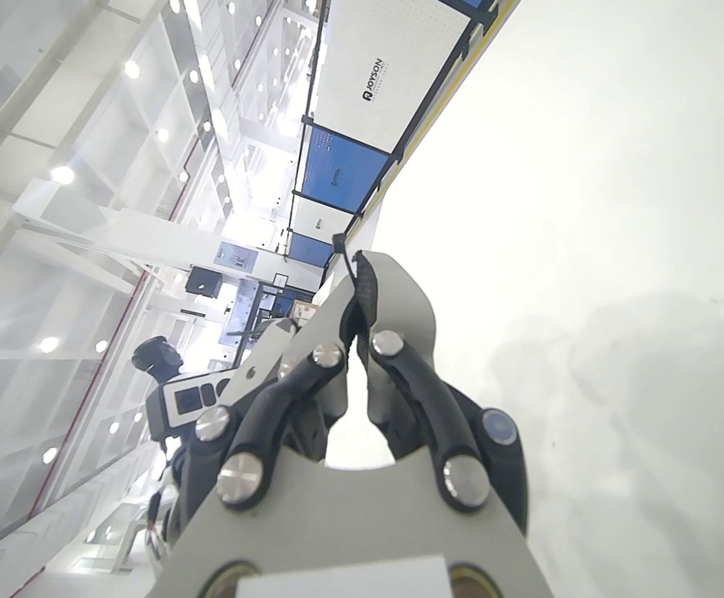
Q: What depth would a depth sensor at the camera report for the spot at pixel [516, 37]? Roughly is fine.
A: Approx. 29 cm.
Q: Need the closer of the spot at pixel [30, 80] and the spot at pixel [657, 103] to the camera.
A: The spot at pixel [657, 103].
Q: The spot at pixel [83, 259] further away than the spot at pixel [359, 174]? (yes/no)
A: Yes.
